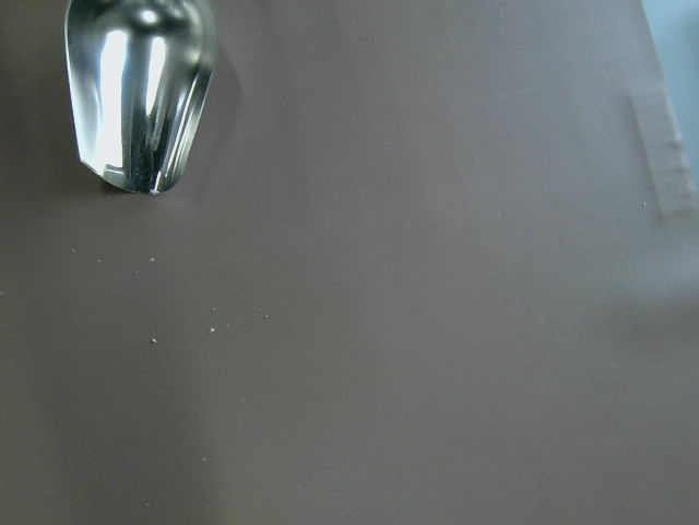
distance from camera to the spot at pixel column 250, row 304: 35.3 centimetres.
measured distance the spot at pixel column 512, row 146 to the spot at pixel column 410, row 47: 10.6 centimetres.
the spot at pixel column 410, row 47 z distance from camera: 37.7 centimetres.
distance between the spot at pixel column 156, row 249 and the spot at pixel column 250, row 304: 7.5 centimetres.
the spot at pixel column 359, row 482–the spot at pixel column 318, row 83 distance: 28.5 centimetres.
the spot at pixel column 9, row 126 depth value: 34.9 centimetres.
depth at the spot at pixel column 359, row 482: 34.9 centimetres.
